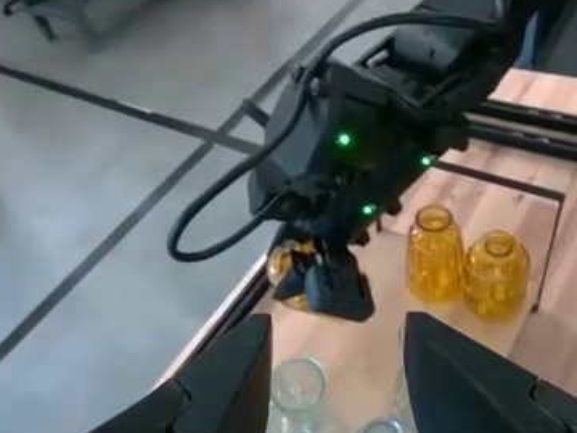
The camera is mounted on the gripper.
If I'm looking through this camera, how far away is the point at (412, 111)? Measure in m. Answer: 0.33 metres
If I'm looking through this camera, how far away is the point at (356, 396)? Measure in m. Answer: 0.52 metres
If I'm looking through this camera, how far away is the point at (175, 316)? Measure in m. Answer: 1.79 metres
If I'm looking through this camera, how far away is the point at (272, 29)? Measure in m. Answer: 3.07 metres
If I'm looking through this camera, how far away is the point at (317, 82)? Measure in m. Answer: 0.33 metres
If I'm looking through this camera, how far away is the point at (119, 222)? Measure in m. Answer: 2.21 metres
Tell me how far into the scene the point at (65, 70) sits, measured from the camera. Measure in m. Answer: 3.32 metres
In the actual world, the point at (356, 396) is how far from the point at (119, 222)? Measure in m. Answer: 1.87 metres
